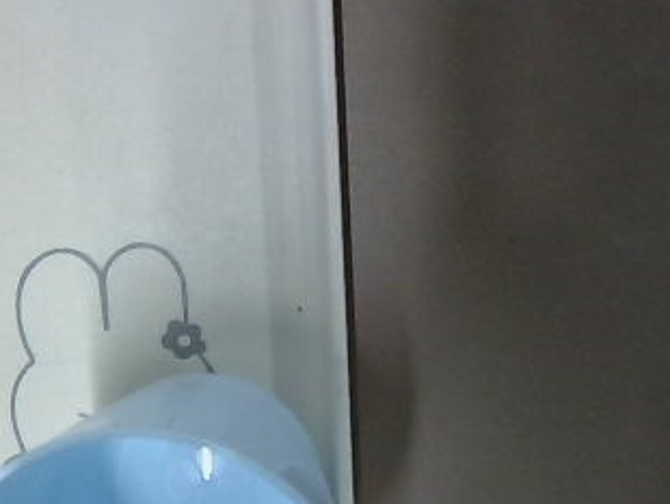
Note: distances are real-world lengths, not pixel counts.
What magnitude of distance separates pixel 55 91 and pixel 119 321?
5.6cm

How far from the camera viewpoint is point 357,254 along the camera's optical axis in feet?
0.800

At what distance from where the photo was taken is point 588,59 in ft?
0.777

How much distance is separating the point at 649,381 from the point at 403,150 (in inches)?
3.31

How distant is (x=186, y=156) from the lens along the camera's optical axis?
239mm

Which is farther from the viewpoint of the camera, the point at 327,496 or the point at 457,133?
the point at 457,133

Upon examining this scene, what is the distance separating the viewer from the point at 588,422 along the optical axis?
24.8 centimetres

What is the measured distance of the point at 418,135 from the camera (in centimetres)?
24.0

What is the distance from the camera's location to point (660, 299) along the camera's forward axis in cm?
24.3

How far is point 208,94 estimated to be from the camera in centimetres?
23.7

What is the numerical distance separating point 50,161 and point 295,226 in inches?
2.35

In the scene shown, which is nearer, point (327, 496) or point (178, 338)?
point (327, 496)

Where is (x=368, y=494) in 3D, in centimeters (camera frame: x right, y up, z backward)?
(0.9, -6.2, -25.1)

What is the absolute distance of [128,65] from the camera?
237 mm

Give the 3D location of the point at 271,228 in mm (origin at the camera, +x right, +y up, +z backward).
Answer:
(-15, 6, -241)

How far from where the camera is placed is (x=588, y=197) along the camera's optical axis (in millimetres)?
241

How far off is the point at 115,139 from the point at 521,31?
9.8 cm

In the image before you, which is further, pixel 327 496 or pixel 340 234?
pixel 340 234

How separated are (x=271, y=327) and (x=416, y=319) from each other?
36 millimetres

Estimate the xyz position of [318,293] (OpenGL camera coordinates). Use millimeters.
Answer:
(-4, -10, -242)
